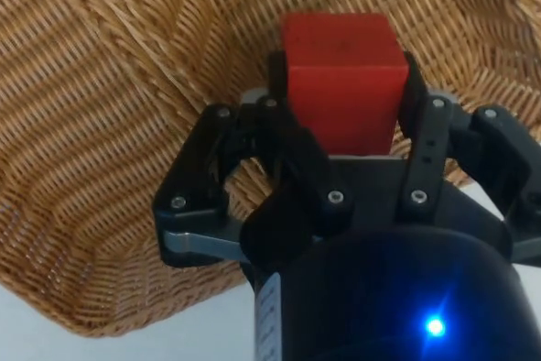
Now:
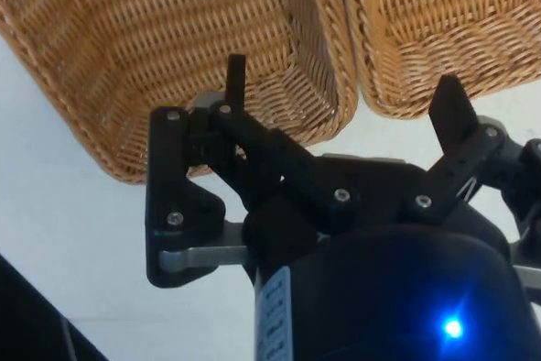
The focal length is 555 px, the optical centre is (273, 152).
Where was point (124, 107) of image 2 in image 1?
[80, 262]
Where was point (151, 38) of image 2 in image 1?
[88, 196]
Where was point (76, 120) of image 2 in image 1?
[24, 292]
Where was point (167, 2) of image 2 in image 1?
[91, 164]
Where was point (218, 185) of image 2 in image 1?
[207, 309]
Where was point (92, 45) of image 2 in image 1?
[35, 214]
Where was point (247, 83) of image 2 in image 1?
hidden
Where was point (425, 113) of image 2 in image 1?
hidden
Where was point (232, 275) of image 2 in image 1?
out of view
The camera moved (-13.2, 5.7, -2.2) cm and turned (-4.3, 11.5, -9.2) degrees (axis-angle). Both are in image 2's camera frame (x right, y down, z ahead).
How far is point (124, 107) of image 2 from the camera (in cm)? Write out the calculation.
Match in image 1: (80, 262)
Lens distortion: small
Corrected for the turn = (80, 262) rotated by (4.3, -11.5, 9.2) degrees = (-67, 184)
Disparity in x = -67 − 124 = -191 px
Pixels from centre = -67 − 273 = -340 px
Depth = (focal length × move right − pixels from centre × move ahead) / disparity = (555 × (-13.2) − (-340) × (-2.2)) / (-191) = (-7326 − 748) / (-191) = -8074 / (-191) = 42.3 cm
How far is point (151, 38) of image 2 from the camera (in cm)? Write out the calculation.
Match in image 1: (88, 196)
Lens distortion: small
Corrected for the turn = (88, 196) rotated by (4.3, -11.5, 9.2) degrees = (-48, 114)
Disparity in x = -48 − 151 = -199 px
Pixels from centre = -48 − 273 = -321 px
Depth = (focal length × move right − pixels from centre × move ahead) / disparity = (555 × (-13.2) − (-321) × (-2.2)) / (-199) = (-7326 − 706.2) / (-199) = -8032.2 / (-199) = 40.4 cm
